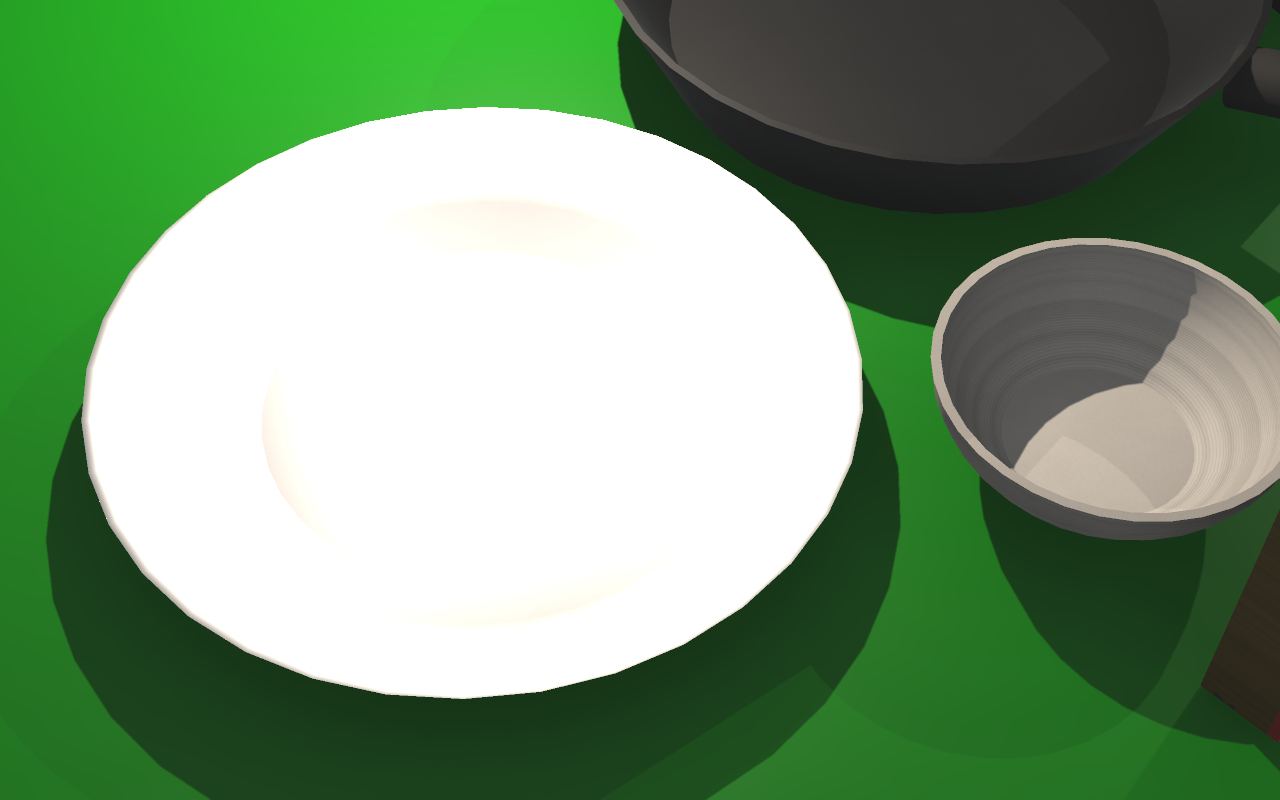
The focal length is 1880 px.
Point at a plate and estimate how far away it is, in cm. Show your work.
Position in the image: (472, 402)
Edge pixels: (84, 438), (861, 366)
Span in pixels = √((861 − 84)² + (438 − 366)²) = 780 px
Actual span ≈ 23.0 cm
Distance from the camera = focal length × actual span / span in pixels = 1880 × 23.0 / 780 = 55.4 cm
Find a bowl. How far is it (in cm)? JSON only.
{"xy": [1111, 387], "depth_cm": 58.9}
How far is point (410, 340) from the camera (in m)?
0.598
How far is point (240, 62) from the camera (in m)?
0.691
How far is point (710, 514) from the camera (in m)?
0.548
